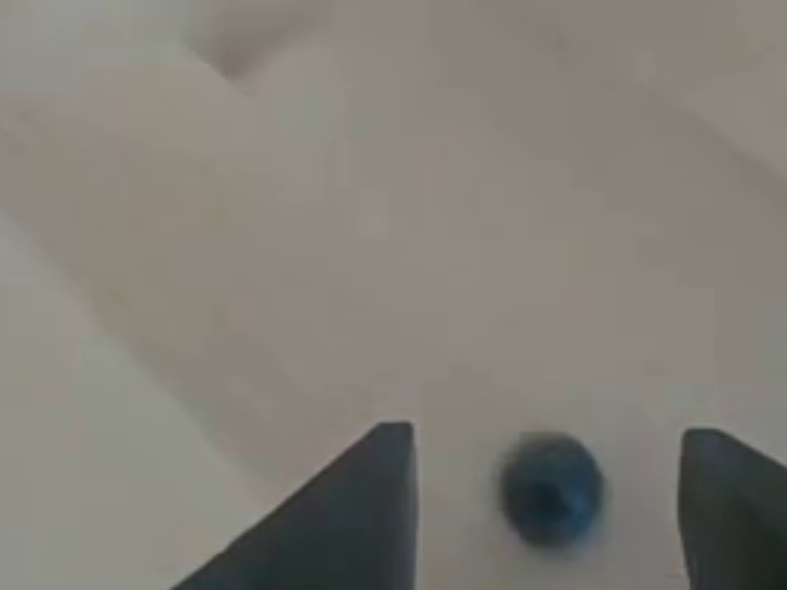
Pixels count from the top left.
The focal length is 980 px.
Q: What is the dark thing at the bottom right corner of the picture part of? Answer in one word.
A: Gripper
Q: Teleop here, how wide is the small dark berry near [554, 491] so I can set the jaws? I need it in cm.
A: 1.6 centimetres.
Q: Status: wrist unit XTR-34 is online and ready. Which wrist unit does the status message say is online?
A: XTR-34
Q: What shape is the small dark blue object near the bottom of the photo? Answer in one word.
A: Round
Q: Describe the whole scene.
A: A small, dark bluish object that looks like a berry sits on a pale, plain surface between two dark gripper fingers. The surface is beige-grey with soft shadows across it, and there is a blurry darker patch near the top left. The image is somewhat blurry overall.
